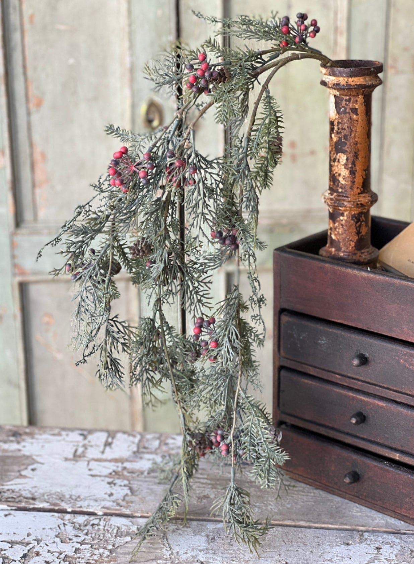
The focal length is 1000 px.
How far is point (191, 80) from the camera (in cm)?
104.9
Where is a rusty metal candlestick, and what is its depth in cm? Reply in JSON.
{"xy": [349, 160], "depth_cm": 113.0}
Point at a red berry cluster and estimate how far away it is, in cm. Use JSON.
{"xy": [129, 169], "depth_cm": 106.3}
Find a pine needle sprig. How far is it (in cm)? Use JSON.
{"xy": [184, 255], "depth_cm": 111.7}
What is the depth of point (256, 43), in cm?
109.9
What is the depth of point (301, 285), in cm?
115.5
